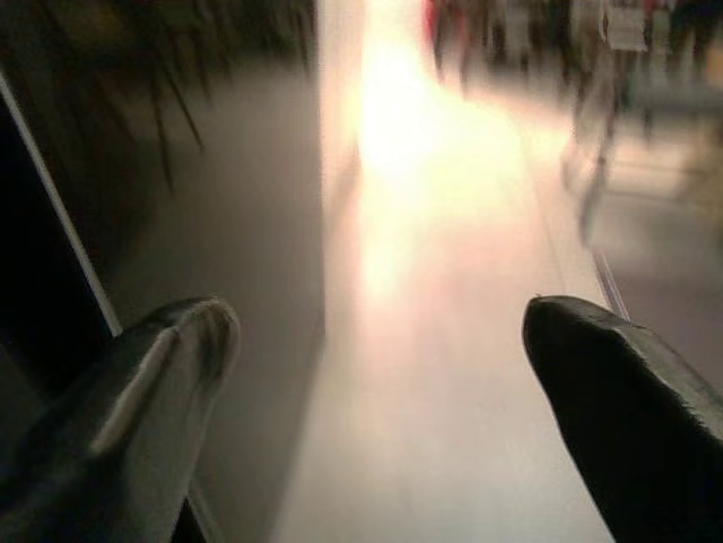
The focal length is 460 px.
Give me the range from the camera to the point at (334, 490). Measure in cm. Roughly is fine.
Approx. 81 cm.
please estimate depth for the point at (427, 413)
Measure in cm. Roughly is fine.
Approx. 89 cm.
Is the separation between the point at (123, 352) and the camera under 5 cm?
No.
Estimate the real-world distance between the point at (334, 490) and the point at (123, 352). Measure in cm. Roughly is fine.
Approx. 83 cm.
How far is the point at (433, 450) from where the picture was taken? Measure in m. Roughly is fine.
Approx. 0.84 m.
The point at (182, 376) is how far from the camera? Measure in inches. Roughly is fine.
Approx. 3 in.
